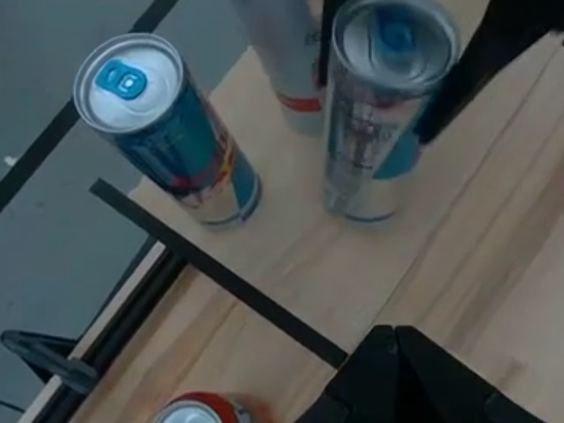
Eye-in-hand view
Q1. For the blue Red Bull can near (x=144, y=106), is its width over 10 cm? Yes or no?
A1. no

